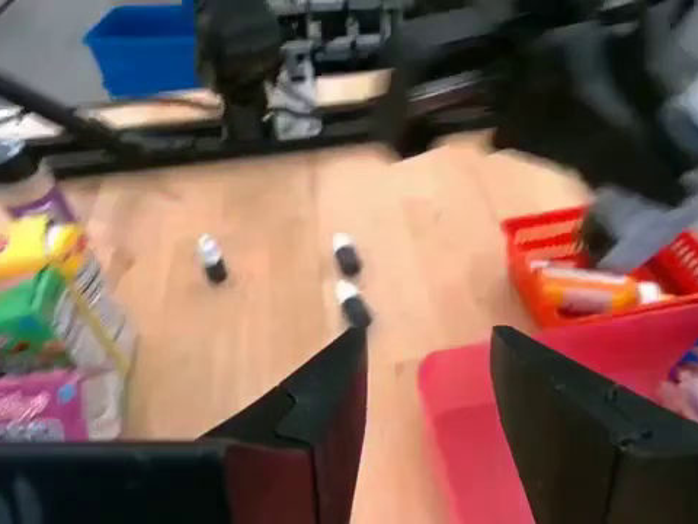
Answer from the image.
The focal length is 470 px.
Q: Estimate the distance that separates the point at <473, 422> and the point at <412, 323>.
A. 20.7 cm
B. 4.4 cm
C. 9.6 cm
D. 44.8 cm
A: C. 9.6 cm
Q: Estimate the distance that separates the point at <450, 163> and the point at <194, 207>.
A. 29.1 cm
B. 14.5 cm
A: A. 29.1 cm
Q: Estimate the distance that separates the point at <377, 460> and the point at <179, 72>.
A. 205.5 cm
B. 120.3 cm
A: A. 205.5 cm
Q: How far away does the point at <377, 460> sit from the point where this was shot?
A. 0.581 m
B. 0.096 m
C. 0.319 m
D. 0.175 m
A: C. 0.319 m
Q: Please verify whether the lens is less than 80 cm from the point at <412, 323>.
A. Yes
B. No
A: A. Yes
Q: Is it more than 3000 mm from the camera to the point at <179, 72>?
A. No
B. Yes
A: A. No
